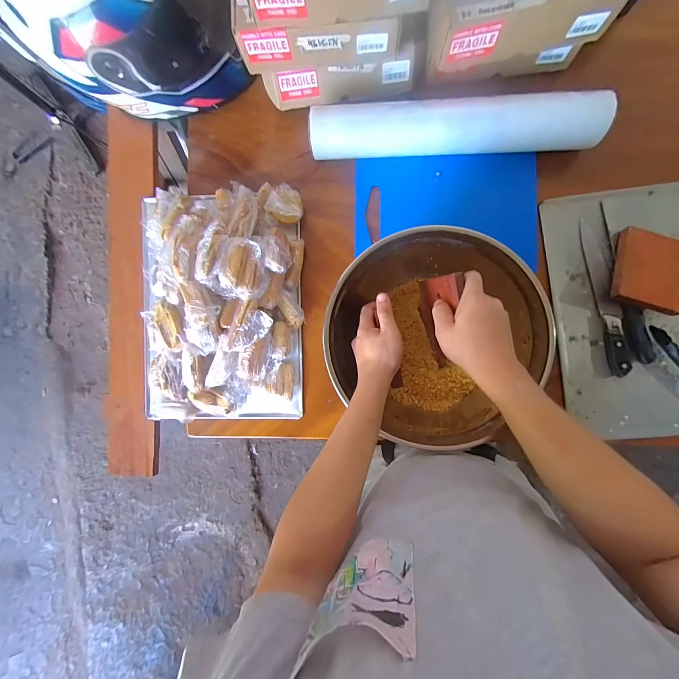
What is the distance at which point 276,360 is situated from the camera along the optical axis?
565 millimetres

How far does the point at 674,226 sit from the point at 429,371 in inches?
20.84

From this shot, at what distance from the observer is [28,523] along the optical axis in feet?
4.760

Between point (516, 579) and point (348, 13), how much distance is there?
723mm

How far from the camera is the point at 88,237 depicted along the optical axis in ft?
4.801

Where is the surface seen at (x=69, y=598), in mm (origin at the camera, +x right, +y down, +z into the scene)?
(-1313, 1259, 1470)

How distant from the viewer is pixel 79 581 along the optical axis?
136.2cm

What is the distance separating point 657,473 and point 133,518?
2.153 meters

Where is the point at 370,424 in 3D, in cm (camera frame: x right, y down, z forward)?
(3.8, 10.5, 37.4)

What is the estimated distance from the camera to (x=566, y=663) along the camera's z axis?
0.552 ft

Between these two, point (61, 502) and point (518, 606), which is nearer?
point (518, 606)

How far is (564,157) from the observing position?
0.569 metres

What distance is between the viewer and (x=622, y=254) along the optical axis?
1.752ft

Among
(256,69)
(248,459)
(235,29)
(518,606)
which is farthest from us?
(248,459)

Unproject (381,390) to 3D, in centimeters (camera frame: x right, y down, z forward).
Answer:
(5.3, 6.5, 38.7)

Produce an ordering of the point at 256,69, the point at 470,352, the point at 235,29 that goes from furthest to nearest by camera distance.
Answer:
1. the point at 256,69
2. the point at 235,29
3. the point at 470,352

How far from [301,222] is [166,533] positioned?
1501mm

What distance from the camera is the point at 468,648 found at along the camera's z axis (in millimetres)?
190

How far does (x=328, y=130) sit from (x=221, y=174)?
264 mm

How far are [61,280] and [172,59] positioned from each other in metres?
1.489

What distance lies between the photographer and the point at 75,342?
146.4 cm

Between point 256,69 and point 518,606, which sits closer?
point 518,606

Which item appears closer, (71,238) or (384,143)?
(384,143)
